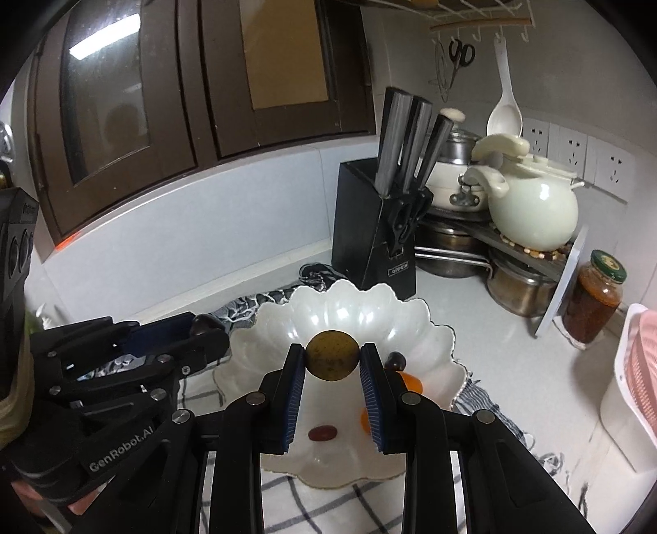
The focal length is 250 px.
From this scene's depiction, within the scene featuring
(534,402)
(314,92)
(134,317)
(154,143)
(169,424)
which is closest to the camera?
(169,424)

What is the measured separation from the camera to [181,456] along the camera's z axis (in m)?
0.046

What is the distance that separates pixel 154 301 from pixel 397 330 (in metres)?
0.437

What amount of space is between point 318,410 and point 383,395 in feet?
0.763

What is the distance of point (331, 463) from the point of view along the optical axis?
205 millimetres

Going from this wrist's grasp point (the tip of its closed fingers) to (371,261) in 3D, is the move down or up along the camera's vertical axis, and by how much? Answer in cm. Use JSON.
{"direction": "up", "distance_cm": 6.8}

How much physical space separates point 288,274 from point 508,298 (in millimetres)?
414

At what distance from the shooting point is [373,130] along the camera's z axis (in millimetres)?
511

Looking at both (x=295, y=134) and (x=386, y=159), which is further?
(x=295, y=134)

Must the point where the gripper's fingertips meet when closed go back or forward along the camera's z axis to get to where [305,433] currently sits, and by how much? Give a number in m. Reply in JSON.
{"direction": "forward", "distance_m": 0.122}

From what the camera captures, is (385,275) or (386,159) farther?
(385,275)

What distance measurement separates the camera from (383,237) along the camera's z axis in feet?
1.154

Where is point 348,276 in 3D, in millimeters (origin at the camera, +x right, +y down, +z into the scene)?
(29, -11, 465)

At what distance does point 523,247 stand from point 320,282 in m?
0.359

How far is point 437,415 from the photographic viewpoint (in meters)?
0.064

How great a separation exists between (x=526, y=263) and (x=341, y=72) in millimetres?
511

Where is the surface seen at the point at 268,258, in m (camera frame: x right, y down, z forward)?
(-0.125, -0.047, 0.482)

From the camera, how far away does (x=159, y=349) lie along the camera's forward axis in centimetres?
10.3

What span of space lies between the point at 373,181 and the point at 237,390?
12.18 inches

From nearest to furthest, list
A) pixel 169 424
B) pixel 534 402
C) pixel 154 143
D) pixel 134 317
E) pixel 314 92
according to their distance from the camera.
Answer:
pixel 169 424 < pixel 534 402 < pixel 154 143 < pixel 134 317 < pixel 314 92

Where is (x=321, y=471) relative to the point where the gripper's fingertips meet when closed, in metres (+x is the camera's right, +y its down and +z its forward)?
(-0.011, 0.137, 0.057)

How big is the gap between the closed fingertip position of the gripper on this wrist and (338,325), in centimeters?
23.8

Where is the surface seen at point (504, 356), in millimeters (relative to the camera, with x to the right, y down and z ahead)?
(256, 110, 303)

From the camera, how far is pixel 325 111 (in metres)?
0.442

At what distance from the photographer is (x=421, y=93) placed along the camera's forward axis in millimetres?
424

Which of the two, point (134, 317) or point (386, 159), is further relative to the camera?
point (134, 317)

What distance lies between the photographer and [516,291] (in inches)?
13.51
